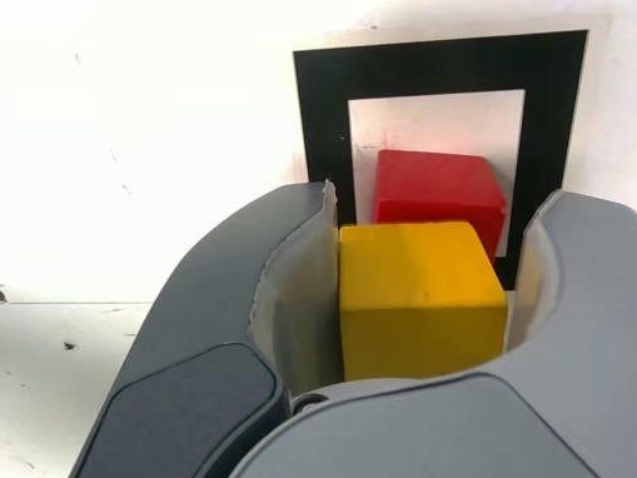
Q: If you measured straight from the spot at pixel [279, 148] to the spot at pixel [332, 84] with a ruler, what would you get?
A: From the spot at pixel [279, 148] to the spot at pixel [332, 84] it is 3cm.
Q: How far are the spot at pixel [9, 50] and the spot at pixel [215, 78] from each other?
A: Between the spot at pixel [9, 50] and the spot at pixel [215, 78], the distance is 8cm.
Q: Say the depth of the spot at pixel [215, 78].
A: The depth of the spot at pixel [215, 78] is 18cm.
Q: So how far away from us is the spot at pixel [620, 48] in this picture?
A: From the look of it, the spot at pixel [620, 48] is 16cm from the camera.
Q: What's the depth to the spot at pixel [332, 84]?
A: The spot at pixel [332, 84] lies at roughly 17cm from the camera.
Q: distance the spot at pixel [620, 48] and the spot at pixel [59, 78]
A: distance from the spot at pixel [620, 48] to the spot at pixel [59, 78] is roughly 20cm
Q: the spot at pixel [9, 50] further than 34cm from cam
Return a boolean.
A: false
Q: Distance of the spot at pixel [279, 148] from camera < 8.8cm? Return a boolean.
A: false
